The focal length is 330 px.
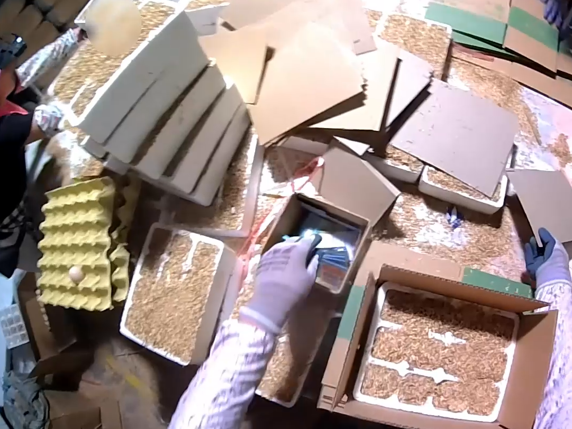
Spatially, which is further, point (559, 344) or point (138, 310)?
point (138, 310)

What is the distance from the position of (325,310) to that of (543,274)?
405 mm

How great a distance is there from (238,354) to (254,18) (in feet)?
2.371

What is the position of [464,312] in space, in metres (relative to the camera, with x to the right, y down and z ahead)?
(0.265, 0.148, 0.420)

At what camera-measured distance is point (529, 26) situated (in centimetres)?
65.4

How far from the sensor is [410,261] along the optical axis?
554 mm

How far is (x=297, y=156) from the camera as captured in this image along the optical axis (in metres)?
0.775

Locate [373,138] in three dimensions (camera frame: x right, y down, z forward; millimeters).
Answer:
(167, -150, 606)

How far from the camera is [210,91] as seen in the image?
1.913ft

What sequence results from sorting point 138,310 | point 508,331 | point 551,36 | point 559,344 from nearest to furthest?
point 559,344
point 508,331
point 138,310
point 551,36

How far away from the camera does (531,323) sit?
1.284 feet

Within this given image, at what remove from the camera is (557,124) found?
0.647 m

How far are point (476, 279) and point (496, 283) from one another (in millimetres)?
42

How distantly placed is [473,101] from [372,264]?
17.13 inches

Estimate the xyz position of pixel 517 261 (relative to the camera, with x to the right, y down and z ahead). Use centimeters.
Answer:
(51.3, 10.0, 58.8)

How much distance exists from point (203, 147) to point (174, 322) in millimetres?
337

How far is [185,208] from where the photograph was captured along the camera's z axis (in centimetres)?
72.2

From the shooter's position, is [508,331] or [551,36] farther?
[551,36]

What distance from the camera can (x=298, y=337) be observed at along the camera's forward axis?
0.569m

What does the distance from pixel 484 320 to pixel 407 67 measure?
1.783 feet

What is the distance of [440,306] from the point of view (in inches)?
16.93

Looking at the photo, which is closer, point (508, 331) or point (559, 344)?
point (559, 344)

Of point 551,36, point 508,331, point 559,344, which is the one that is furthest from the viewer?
point 551,36
